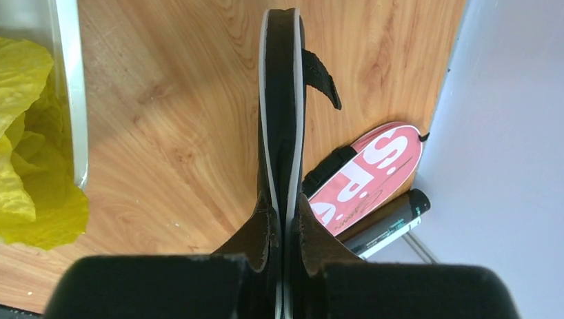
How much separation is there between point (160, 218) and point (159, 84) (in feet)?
0.640

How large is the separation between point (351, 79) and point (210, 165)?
217mm

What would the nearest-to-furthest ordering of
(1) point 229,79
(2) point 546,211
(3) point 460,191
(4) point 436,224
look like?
(1) point 229,79 → (2) point 546,211 → (3) point 460,191 → (4) point 436,224

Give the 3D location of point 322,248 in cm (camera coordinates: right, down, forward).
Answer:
(1.1, 2.4, 7.9)

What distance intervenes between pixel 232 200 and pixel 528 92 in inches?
17.95

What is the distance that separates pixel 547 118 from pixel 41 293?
2.358 ft

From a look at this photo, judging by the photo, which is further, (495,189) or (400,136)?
(495,189)

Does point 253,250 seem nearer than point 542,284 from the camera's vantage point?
Yes

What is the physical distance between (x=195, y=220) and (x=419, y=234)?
2.538ft

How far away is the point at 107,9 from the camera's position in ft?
0.726

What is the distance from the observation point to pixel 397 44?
395 millimetres

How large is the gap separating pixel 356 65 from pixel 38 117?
33.2 cm

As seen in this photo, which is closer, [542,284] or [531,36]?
[531,36]

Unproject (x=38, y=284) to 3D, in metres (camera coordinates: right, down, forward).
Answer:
(-0.298, 0.153, 0.366)

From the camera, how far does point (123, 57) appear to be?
24.8cm

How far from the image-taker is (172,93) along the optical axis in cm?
28.9

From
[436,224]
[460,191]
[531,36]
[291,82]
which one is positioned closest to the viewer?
[291,82]

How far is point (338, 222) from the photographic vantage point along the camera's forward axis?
622 mm

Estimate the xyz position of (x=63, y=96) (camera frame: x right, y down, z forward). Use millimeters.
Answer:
(-130, -38, 179)

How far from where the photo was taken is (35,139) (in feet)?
0.661

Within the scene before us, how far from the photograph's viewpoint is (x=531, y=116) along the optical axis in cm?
42.8

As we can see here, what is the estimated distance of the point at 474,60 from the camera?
46.7cm

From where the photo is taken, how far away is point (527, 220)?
0.527 m
